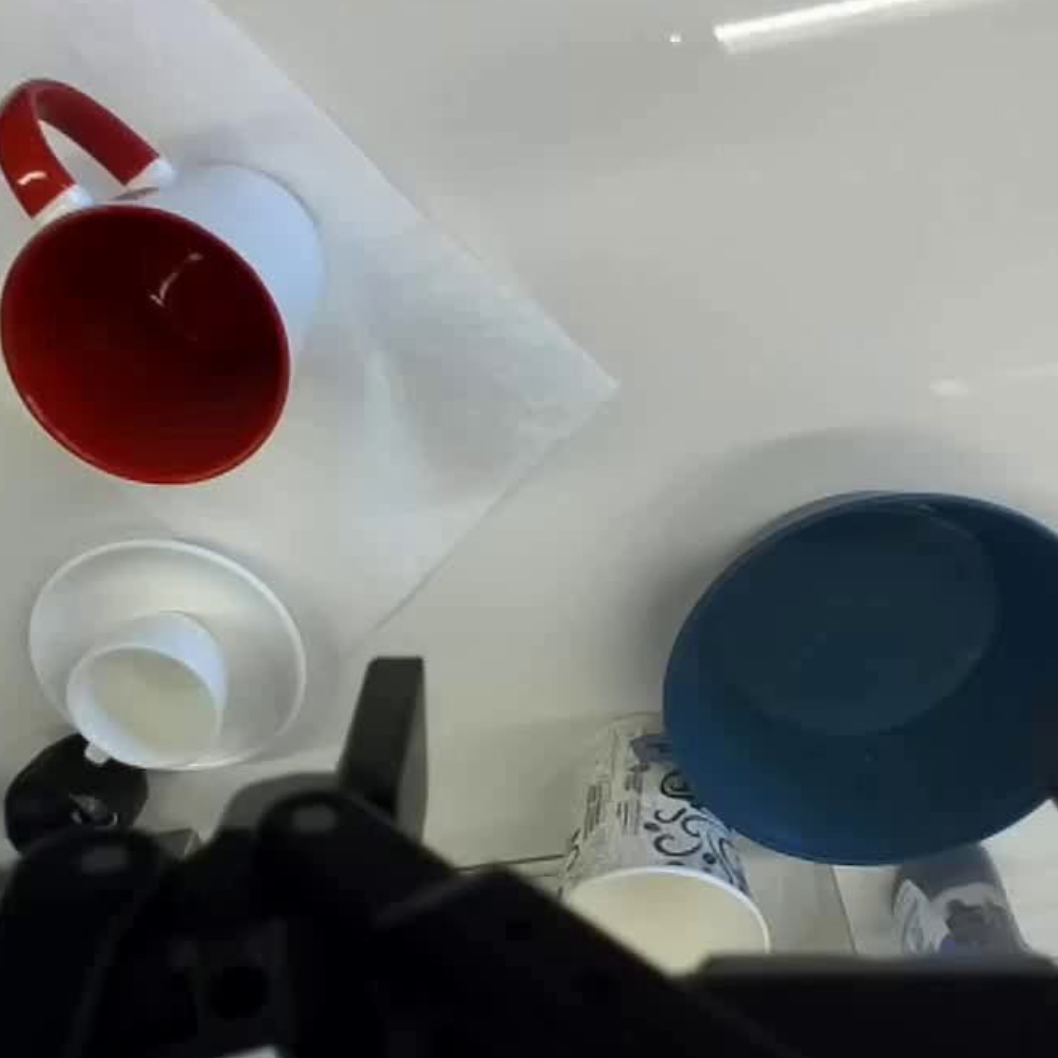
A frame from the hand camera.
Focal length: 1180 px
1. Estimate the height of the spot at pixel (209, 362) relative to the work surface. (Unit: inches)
0.9 inches.
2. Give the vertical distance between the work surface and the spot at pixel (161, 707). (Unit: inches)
1.1 inches.
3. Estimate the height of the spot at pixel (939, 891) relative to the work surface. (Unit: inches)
1.2 inches.
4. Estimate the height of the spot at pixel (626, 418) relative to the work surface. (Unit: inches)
0.0 inches.
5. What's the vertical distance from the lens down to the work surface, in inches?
17.5 inches.
